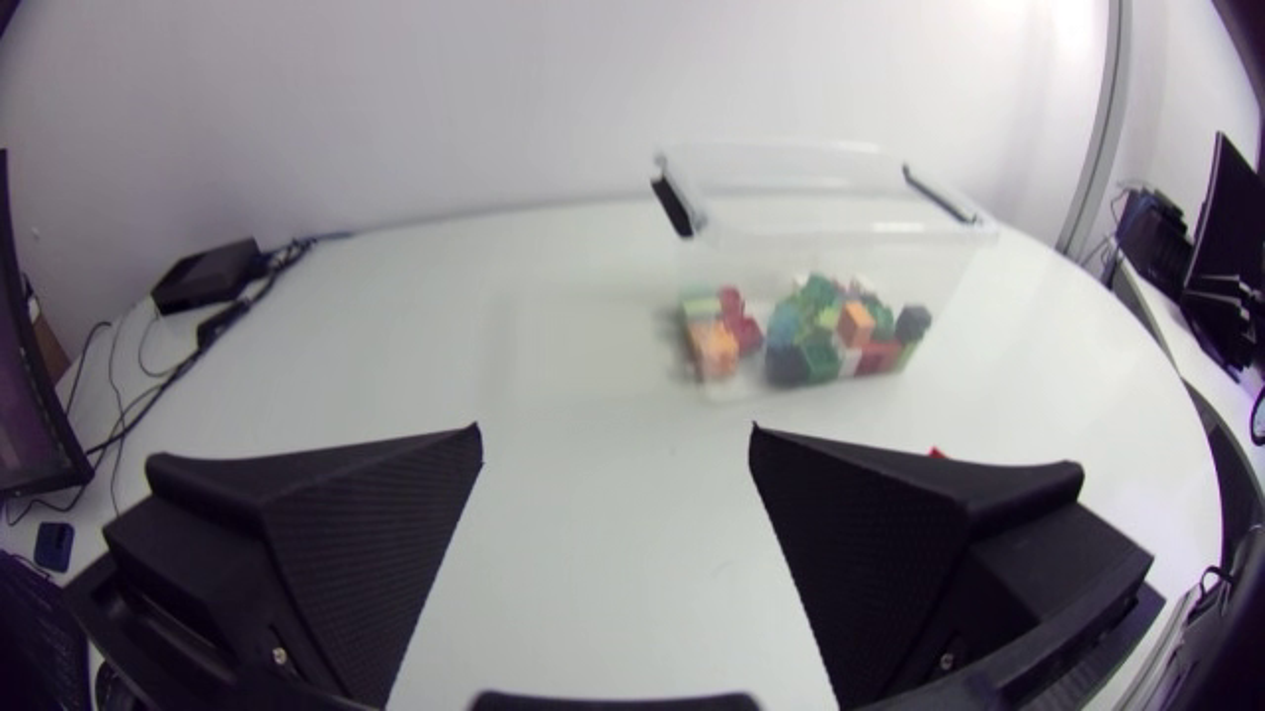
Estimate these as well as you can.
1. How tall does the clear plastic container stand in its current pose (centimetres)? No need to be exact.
It's 18cm tall.
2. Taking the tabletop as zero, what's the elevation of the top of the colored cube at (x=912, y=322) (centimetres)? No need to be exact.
It reaches 8cm.
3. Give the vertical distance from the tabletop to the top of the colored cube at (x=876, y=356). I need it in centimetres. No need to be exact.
Its top is 4cm up.
